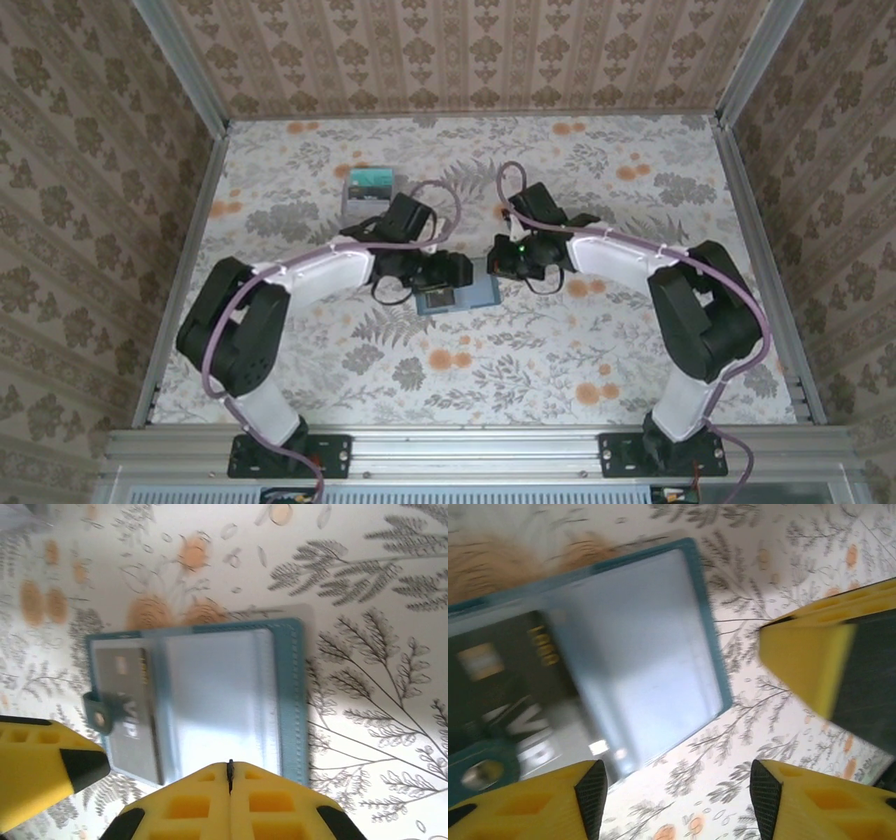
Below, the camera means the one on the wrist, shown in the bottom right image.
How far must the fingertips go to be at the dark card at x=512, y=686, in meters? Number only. 0.07
